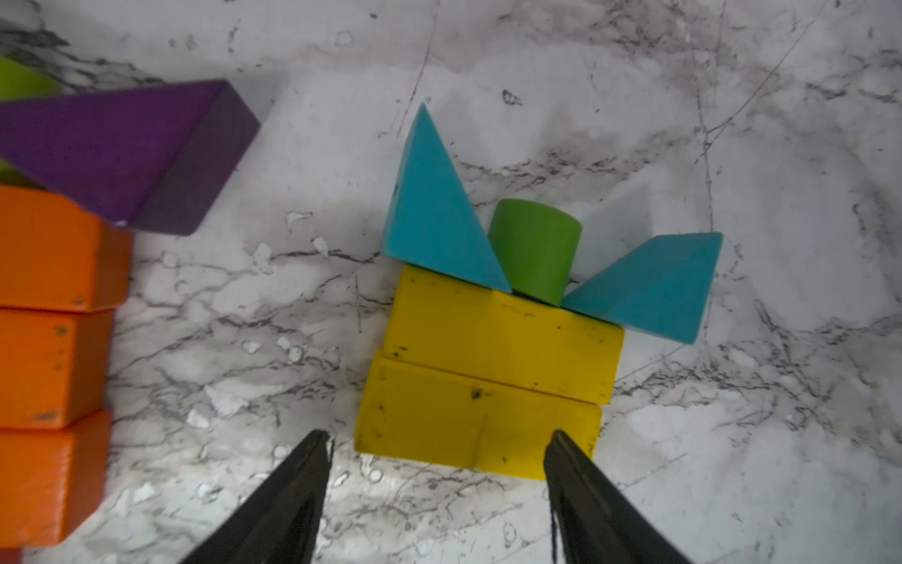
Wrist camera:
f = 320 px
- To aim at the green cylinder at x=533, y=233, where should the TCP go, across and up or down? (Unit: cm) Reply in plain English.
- That's 3.2cm to the right and 5.0cm up.
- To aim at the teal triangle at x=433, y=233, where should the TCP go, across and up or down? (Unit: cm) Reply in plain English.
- That's 0.3cm to the left and 5.8cm up.
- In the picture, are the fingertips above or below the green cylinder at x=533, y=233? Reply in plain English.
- The fingertips appear below the green cylinder at x=533, y=233 in the picture.
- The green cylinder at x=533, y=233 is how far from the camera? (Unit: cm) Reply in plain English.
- It's 11.2cm away.
